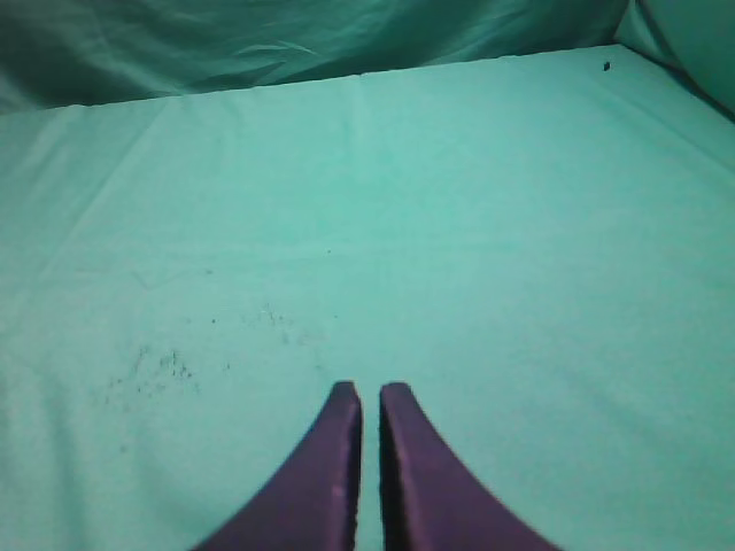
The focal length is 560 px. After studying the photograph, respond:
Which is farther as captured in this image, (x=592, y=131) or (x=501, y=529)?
(x=592, y=131)

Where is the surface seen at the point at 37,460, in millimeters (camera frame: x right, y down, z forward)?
(-169, 104, 288)

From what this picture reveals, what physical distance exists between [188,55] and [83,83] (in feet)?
0.482

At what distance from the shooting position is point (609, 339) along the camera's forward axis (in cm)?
30.2

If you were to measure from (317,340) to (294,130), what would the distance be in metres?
0.302

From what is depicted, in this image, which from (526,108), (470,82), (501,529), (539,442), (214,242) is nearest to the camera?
(501,529)

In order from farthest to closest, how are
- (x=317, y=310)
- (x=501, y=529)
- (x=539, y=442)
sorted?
(x=317, y=310), (x=539, y=442), (x=501, y=529)

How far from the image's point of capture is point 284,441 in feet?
0.910

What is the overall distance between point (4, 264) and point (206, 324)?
0.681 feet

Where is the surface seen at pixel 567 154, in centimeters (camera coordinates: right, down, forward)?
(16.2, -8.3, 46.3)

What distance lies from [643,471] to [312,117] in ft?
1.498

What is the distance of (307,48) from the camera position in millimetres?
691

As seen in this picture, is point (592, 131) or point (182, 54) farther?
point (182, 54)

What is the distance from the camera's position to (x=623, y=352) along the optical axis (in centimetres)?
29.4

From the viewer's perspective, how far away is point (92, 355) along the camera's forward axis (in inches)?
13.62

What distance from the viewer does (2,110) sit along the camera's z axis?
74.3 cm

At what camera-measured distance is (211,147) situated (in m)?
0.566

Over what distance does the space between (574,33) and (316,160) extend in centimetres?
36.3

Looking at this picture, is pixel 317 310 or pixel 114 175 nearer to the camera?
pixel 317 310

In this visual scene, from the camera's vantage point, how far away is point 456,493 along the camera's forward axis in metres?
0.076

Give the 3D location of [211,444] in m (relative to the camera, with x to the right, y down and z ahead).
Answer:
(-0.079, 0.094, 0.282)

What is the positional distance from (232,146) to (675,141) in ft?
1.302

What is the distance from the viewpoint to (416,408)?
102 millimetres
